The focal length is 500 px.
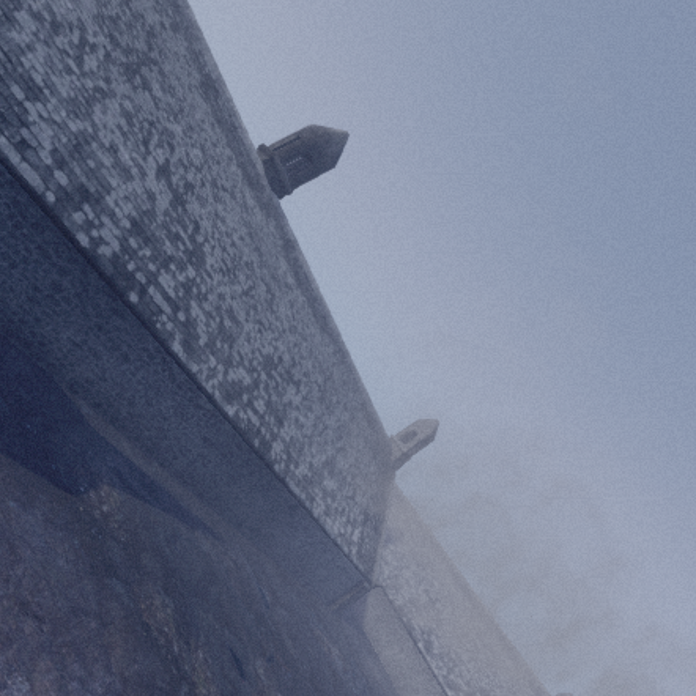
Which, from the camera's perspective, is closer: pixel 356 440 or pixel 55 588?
pixel 55 588

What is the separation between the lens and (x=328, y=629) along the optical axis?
1082 inches

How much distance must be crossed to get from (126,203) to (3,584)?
973 centimetres

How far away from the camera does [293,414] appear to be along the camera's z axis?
75.4 ft

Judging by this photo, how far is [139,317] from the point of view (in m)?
14.8

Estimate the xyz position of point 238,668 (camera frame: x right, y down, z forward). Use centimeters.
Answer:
(-292, 873, 1405)

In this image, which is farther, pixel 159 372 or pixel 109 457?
pixel 159 372

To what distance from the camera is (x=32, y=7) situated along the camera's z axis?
12.0m

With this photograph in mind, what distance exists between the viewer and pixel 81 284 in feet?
45.2

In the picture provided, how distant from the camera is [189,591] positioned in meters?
14.3

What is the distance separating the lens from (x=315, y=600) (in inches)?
1142

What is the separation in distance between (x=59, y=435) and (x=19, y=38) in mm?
8930

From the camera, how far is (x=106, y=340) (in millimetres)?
14968

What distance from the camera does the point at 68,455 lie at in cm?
1279

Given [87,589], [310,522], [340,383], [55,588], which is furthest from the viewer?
[340,383]

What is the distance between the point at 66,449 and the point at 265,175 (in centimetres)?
1300

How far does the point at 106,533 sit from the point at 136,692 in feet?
12.1

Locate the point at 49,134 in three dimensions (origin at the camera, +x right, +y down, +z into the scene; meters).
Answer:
(-6.78, -4.90, 12.33)

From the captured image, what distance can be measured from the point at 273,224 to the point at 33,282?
10.6 meters

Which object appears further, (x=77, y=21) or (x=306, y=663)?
(x=306, y=663)

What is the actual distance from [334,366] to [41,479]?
1762cm

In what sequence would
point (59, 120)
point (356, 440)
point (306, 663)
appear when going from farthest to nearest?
point (356, 440) > point (306, 663) > point (59, 120)

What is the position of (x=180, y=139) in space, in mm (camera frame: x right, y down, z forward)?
(-5210, -6585, 16530)
